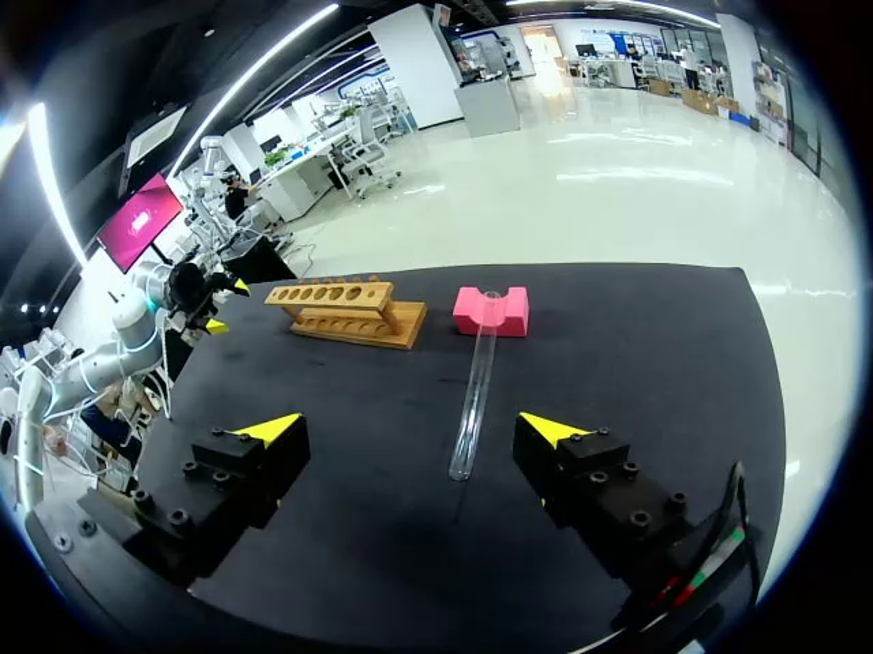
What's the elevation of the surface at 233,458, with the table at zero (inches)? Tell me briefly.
Relative to the table, the height of the surface at 233,458 is 8.6 inches.

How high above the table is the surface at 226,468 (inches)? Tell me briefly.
Measured up from the table, the surface at 226,468 is at 8.6 inches.

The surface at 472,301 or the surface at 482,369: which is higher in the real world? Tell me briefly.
The one that's higher is the surface at 472,301.

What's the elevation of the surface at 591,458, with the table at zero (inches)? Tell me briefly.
Relative to the table, the height of the surface at 591,458 is 7.0 inches.

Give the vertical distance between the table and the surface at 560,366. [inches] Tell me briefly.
Measured up from the table, the surface at 560,366 is at 0.0 inches.

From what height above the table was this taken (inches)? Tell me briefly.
The camera is 10.7 inches above the table.

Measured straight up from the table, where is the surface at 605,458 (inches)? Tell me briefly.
Relative to the table, the height of the surface at 605,458 is 6.9 inches.

